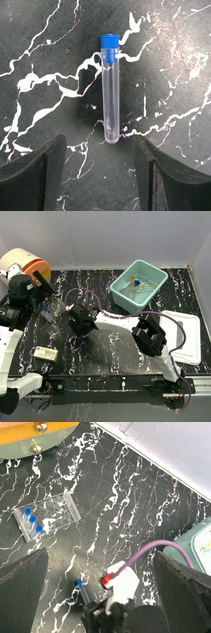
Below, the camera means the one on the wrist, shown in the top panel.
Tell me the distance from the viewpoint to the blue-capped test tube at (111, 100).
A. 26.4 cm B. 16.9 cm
B.
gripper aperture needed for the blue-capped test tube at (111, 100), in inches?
0.5 in
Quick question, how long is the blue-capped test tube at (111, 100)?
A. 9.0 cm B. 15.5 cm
A.
